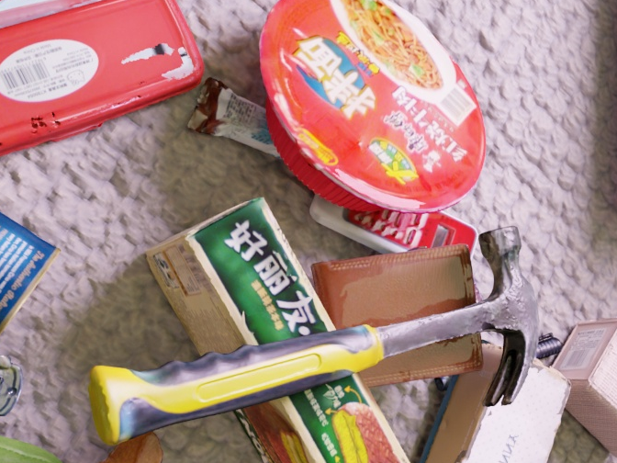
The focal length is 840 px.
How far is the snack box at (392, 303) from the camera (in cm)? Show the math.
Opposite edges: (316, 294), (475, 294)
Real size ~ 12.9 cm
Size in the image = 475 - 316 = 159 px
Distance from the camera = focal length * real size / size in the image = 840 * 12.9 / 159 = 68.2 cm
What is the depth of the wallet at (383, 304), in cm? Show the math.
Opposite edges: (319, 300), (473, 280)
Real size ~ 11.9 cm
Size in the image = sqrt((473 - 319)**2 + (300 - 280)**2) = 155 px
Distance from the camera = focal length * real size / size in the image = 840 * 11.9 / 155 = 64.5 cm
